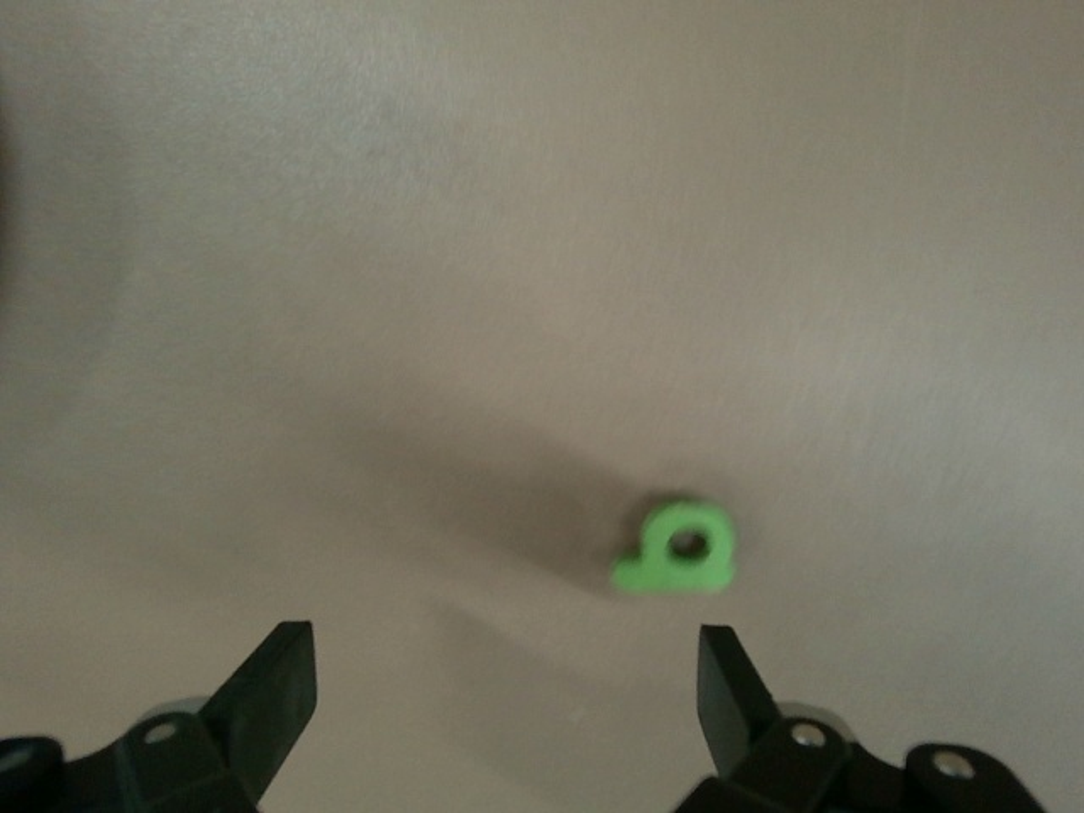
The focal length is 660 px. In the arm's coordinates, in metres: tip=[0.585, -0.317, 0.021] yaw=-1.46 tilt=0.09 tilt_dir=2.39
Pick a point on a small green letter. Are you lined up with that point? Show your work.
Small green letter: at (678, 549)
Spot straight below the gripper: (517, 615)
Offset right in the picture ≈ 0.046 m
Offset up in the picture ≈ 0.020 m
Picture right, in the arm's axes = (cos(yaw), sin(yaw)) = (cos(-1.46), sin(-1.46)) = (0.111, -0.994)
Picture up, in the arm's axes = (-sin(yaw), cos(yaw)) = (0.994, 0.111)
Move = offset right × picture right + offset up × picture up = 0.046 × (0.111, -0.994) + 0.020 × (0.994, 0.111) = (0.025, -0.044) m
Target = tip + move = (0.585, -0.317) + (0.025, -0.044) = (0.610, -0.361) m
Distance to move = √(0.025² + (-0.044)²) = 0.051 m
Lined up (within 0.02 m)? 0.051 ≥ 0.02, so no
